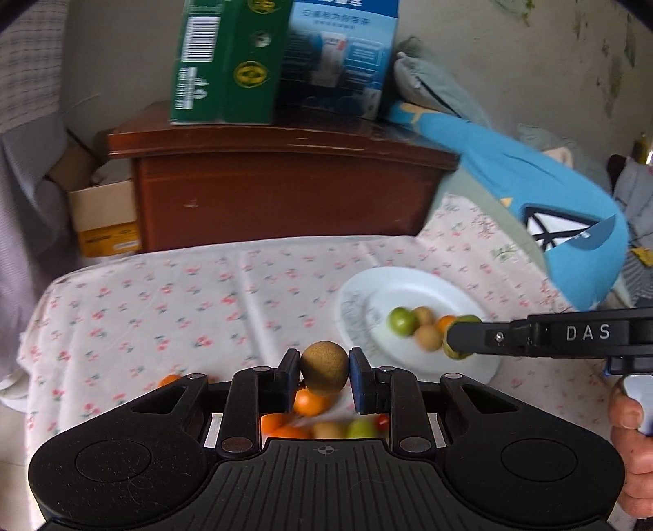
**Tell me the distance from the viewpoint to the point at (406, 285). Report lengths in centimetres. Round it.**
40

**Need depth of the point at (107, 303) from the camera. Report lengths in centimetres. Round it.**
28

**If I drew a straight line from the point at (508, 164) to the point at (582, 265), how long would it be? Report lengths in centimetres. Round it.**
18

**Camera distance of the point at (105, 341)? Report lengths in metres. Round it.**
0.24

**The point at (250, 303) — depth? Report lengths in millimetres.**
326

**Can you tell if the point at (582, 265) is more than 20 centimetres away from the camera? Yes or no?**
yes

